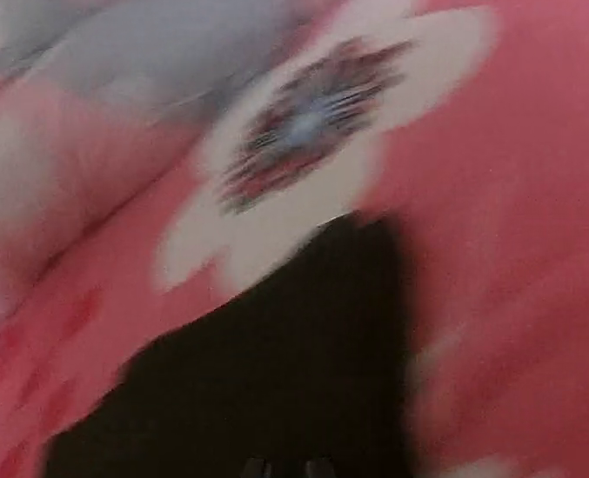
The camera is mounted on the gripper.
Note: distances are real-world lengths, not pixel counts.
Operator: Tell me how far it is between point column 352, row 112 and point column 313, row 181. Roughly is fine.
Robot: 5 centimeters
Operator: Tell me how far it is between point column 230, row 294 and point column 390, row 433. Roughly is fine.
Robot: 16 centimeters
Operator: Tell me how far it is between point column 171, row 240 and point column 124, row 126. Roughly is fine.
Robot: 10 centimeters
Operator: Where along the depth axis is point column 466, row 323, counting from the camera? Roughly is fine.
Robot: 17 centimeters
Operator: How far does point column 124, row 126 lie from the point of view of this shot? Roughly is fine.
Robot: 46 centimeters
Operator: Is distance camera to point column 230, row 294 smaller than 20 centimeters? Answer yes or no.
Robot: no
